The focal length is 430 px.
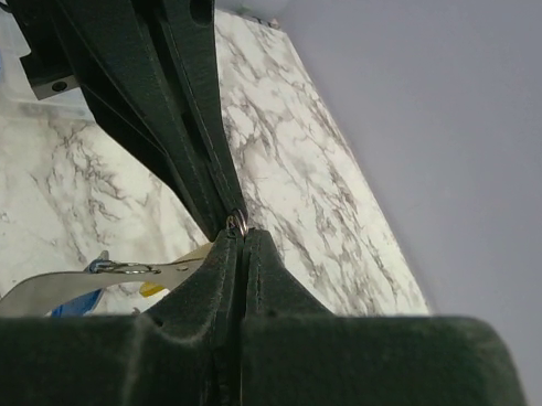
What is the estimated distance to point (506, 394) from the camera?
30mm

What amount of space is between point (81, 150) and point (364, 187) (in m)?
0.499

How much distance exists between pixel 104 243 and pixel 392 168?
20.73 inches

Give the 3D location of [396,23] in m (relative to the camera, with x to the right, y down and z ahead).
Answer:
(0.222, -0.316, 0.747)

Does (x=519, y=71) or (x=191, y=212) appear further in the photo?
(x=519, y=71)

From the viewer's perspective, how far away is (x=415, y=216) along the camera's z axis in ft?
2.439

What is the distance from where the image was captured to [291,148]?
699 mm

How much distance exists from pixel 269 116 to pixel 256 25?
24.7 centimetres

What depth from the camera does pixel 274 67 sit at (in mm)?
800

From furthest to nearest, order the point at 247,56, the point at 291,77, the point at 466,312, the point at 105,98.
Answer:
the point at 291,77 > the point at 247,56 > the point at 466,312 > the point at 105,98

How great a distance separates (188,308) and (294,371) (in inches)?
2.14

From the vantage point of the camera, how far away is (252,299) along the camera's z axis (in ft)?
0.283

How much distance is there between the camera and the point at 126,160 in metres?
0.479

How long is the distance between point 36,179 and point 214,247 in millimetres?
349

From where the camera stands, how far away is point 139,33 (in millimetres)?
125

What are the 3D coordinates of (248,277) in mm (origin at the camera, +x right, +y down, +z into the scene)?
(-5, 17, 100)

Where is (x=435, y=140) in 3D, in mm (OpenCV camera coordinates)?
(272, -103, 712)

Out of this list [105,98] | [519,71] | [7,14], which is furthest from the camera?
[519,71]

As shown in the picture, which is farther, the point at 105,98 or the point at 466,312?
the point at 466,312

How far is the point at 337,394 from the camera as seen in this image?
0.098ft

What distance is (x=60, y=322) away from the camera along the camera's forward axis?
1.32 inches

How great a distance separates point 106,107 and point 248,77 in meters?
0.578

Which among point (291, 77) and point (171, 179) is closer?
point (171, 179)
